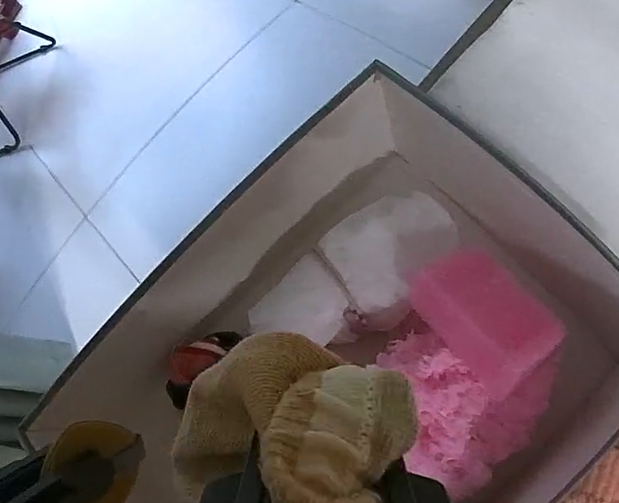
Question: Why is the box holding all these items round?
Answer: It isn't round; it has straight sides and corners.

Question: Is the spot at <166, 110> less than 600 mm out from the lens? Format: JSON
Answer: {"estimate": false}

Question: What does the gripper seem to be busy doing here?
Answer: Moving a tan knitted item into or out of a box.

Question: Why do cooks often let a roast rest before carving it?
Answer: Resting lets the juices settle back through the meat, so less runs out when it is cut.

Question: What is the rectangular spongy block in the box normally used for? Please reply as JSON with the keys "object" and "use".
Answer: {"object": "sponge", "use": "cleaning and scrubbing surfaces"}

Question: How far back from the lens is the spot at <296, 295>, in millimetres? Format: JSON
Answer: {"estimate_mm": 264}

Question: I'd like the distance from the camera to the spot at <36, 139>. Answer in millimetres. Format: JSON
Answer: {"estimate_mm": 1265}

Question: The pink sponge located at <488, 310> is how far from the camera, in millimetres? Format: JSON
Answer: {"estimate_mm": 212}

